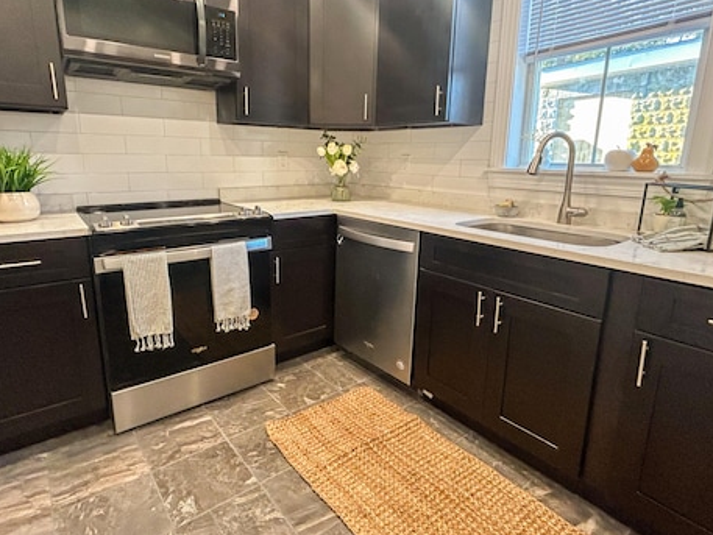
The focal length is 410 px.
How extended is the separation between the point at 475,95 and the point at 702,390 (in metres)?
1.68

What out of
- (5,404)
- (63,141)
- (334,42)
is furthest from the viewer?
(334,42)

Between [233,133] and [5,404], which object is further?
[233,133]

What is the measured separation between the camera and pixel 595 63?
1.97 metres

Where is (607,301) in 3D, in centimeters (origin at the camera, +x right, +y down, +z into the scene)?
(84, 11, 140)

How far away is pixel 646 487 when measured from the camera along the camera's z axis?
140 cm

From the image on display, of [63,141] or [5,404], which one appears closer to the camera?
[5,404]

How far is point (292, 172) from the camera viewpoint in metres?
2.84

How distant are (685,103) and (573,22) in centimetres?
66

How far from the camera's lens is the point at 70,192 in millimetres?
2066

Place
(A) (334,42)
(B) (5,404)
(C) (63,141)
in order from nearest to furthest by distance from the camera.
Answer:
1. (B) (5,404)
2. (C) (63,141)
3. (A) (334,42)

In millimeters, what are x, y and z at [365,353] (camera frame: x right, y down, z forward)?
(49, 493, 2418)

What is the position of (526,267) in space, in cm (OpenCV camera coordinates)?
(65, -1, 159)

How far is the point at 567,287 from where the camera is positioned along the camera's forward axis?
1.49 m

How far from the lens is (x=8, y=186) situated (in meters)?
1.66

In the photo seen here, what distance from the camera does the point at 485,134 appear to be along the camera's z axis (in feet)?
7.61

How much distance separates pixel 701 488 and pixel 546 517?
0.48 metres

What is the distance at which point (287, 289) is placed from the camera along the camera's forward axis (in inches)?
92.5

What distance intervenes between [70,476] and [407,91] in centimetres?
240

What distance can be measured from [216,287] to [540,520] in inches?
63.7

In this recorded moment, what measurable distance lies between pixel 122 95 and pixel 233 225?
3.20 feet

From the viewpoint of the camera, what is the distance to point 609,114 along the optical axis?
76.7 inches

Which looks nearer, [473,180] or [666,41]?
[666,41]
